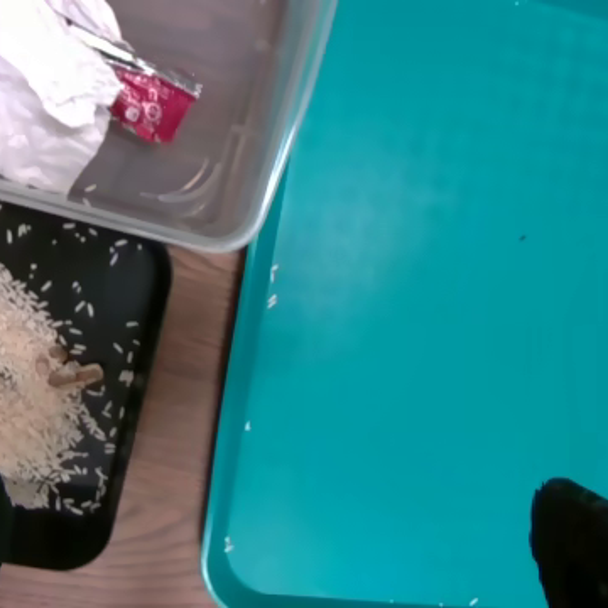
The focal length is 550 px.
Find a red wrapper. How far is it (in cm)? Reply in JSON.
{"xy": [149, 108], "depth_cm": 26.5}
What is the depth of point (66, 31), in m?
0.24
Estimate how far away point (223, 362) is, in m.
0.33
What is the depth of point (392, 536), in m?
0.35
